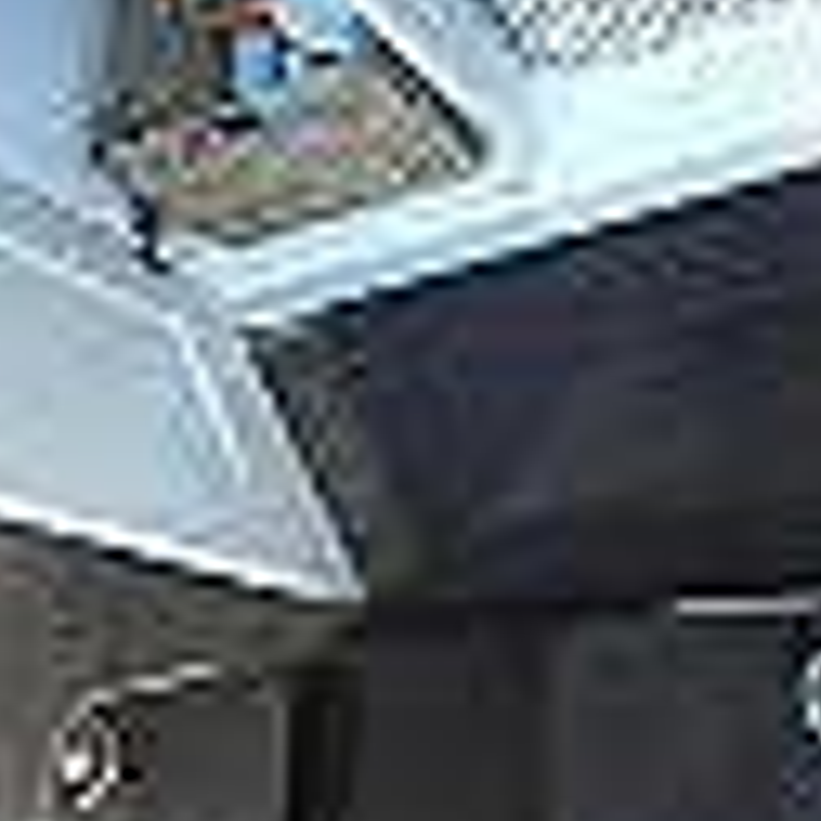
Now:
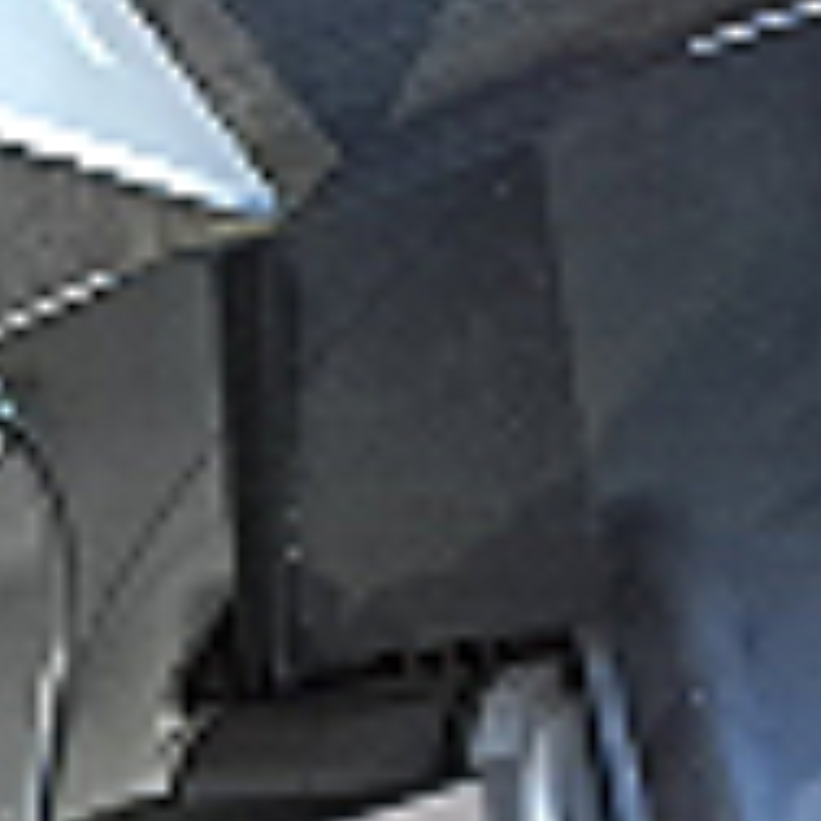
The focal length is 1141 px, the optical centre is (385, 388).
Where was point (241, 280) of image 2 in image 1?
[317, 697]
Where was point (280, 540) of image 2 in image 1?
out of view
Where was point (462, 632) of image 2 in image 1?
out of view
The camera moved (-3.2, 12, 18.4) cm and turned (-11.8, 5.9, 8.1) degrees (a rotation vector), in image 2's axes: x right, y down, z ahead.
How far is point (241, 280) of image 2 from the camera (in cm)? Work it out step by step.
In image 1: (317, 697)
Lens distortion: small
Without the rotation = (317, 697) rotated by (11.8, -5.9, -8.1) degrees = (229, 472)
Disparity in y = 472 - 280 = 192 px
Pixels from centre = 472 - 388 = 84 px
Depth = (focal length * move down - pixels from centre * move ahead) / disparity = (1141 * 12 - 84 * 18.4) / 192 = (13692 - 1545.6) / 192 = 12146.4 / 192 = 63.3 cm
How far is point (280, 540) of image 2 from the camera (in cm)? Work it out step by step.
In image 1: out of view, so can't triangulate
Estimated depth: about 58.8 cm
